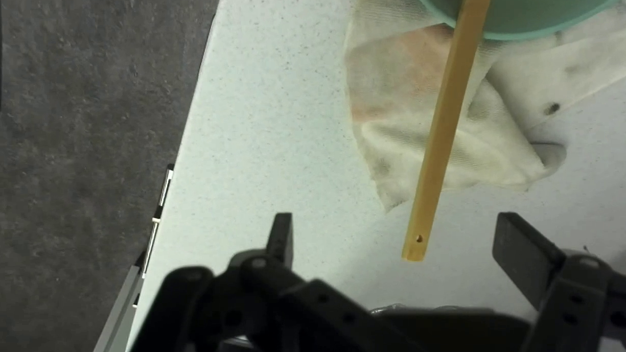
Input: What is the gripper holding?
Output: Nothing; it's open
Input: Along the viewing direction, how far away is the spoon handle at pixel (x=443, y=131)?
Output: 242 millimeters
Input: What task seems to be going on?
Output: Reaching to grasp a utensil
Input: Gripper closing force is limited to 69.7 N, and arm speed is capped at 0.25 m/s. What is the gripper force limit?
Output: 69.7 N
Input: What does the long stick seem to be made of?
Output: It seems to be made of wood.
